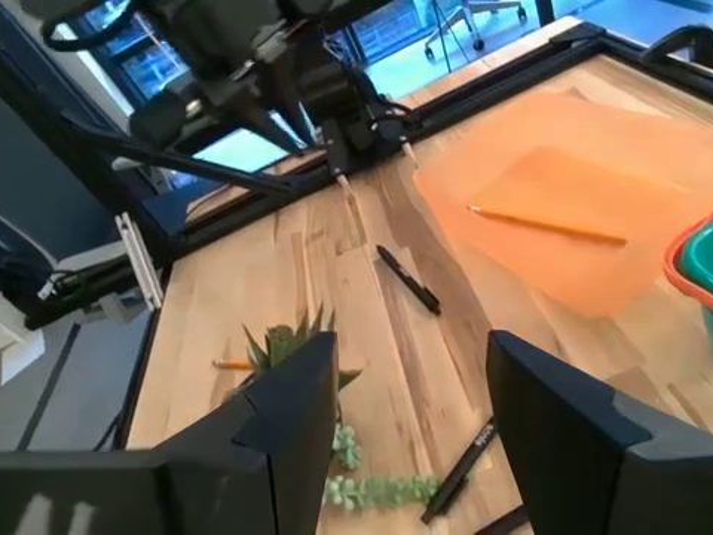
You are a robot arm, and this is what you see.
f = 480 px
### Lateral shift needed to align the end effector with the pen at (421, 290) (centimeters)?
3.6 centimeters to the right

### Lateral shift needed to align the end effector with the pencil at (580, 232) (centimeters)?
18.3 centimeters to the right

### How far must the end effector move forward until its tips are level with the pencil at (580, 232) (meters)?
About 0.341 meters

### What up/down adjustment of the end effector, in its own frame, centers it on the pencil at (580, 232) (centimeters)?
7.2 centimeters down

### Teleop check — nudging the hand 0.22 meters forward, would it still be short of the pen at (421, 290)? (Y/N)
Y

